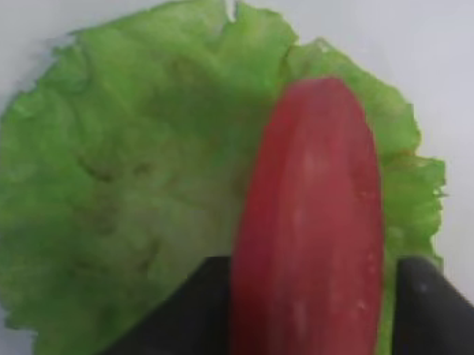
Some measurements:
Operator: teleop check: sideways distance from claw to the lettuce at 115,219 in cm? No need to be exact.
Robot: Left 5 centimeters
Operator: Say the depth of the tomato slice at 308,335. [cm] No need to be exact.
Robot: Approximately 10 centimeters
Operator: Tell me how much farther the gripper must advance to line up with the lettuce at 115,219. [cm] No need to be exact.
Robot: Approximately 5 centimeters
